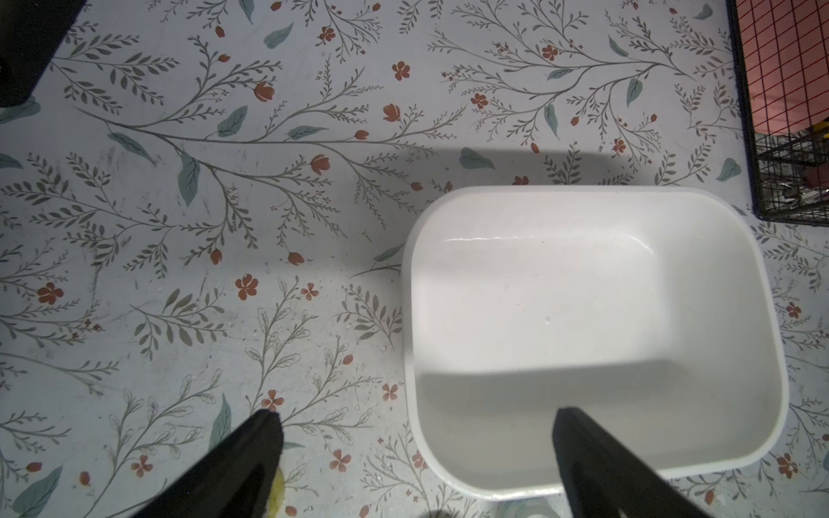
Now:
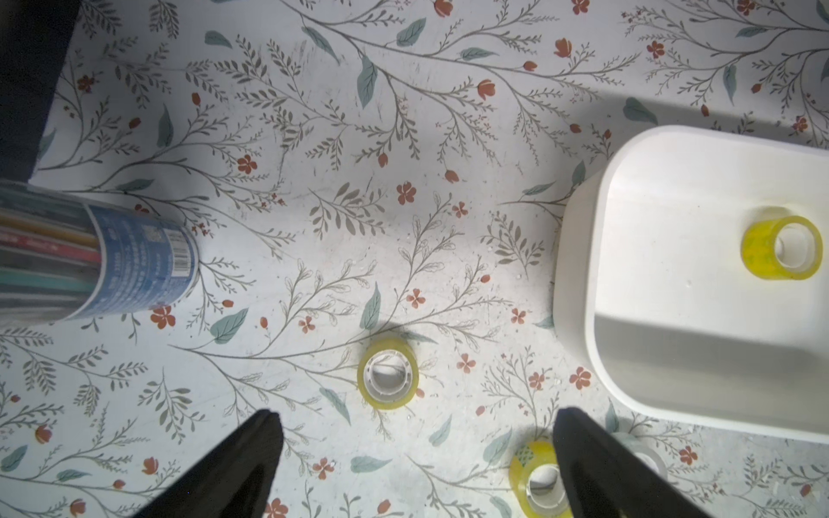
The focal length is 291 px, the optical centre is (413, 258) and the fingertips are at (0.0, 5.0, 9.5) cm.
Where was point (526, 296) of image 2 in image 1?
[394, 368]
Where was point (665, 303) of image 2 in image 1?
[528, 344]
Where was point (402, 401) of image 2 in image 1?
out of view
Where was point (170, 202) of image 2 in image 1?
out of view
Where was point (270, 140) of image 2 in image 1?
[78, 260]
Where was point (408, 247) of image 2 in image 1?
[256, 345]
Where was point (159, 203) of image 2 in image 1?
out of view
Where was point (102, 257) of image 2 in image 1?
out of view
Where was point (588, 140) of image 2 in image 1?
[431, 195]
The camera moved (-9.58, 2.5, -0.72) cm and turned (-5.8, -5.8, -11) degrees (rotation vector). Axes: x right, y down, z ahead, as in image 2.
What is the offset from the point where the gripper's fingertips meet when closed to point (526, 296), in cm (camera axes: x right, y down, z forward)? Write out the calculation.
In image 1: (394, 368)
Lens distortion: small
With the camera's turn undone = (394, 368) rotated by (5.8, 5.8, 11) degrees = (406, 333)
Parallax in x = 406 − 526 = -120 px
Pixels from centre = 406 − 413 = -7 px
Depth = (focal length × move right − pixels from centre × move ahead) / parallax = (291 × (-9.58) − (-7) × (-0.72)) / (-120) = (-2787.78 − 5.04) / (-120) = -2792.82 / (-120) = 23.3 cm
Right of the camera ≈ 9.0 cm
Down from the camera ≈ 2.9 cm
Offset = (right, down, depth) − fingertips = (9.0, 2.9, 23.3) − (0.0, 5.0, 9.5) = (9.0, -2.1, 13.8) cm
Is that point where the fingertips would close? no
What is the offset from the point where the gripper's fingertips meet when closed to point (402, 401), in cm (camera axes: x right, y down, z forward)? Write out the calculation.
In image 1: out of view, so can't triangulate
Depth ≈ 21.2 cm
Right of the camera ≈ -0.8 cm
Down from the camera ≈ 9.8 cm
Offset = (right, down, depth) − fingertips = (-0.8, 9.8, 21.2) − (0.0, 5.0, 9.5) = (-0.8, 4.8, 11.7) cm
Is that point where the fingertips would close? no
